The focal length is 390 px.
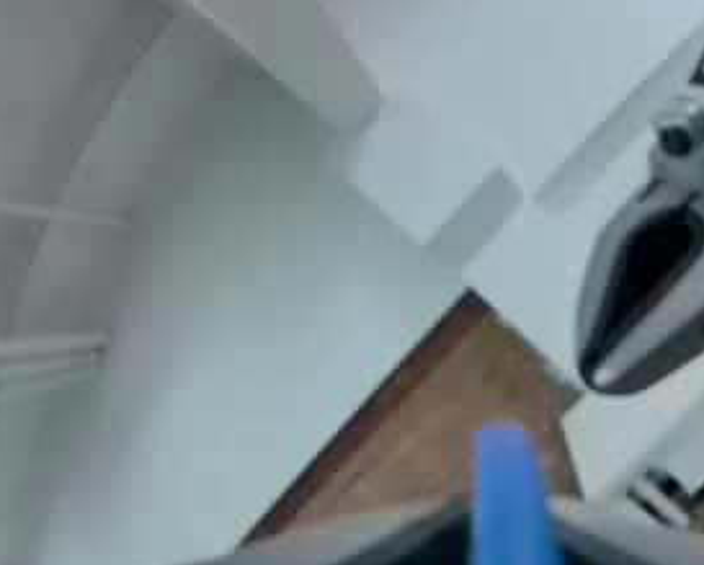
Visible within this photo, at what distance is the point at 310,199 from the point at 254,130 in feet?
1.590

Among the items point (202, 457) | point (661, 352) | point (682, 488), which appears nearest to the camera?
point (661, 352)

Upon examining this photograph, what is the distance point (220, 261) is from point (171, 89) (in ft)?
2.865

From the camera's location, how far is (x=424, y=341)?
5.499 ft

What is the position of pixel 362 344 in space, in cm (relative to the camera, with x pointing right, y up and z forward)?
(3.7, -25.9, 164.9)

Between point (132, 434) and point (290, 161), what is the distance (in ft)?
5.775

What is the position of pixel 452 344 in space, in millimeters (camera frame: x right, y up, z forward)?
(423, -269, 1629)

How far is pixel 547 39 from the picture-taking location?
1.267 metres

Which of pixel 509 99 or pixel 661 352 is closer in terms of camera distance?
pixel 661 352

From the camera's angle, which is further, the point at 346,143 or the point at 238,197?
the point at 238,197

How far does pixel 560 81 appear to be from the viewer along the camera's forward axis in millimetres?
1259

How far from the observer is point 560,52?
49.31 inches

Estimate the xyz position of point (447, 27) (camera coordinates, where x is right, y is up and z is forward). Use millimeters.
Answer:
(319, 1037, 1399)

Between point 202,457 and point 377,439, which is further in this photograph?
point 202,457

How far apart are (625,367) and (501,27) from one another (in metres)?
1.657

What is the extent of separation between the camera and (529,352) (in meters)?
1.501

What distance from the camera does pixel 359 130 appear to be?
1.445 m

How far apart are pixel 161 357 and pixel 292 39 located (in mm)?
1704

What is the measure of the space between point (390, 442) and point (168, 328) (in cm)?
125.9

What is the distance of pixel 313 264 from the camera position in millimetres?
1739

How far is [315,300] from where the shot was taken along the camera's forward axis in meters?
1.731

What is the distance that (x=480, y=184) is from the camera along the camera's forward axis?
4.146ft

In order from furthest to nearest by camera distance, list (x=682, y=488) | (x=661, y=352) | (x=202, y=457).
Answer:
(x=202, y=457) → (x=682, y=488) → (x=661, y=352)
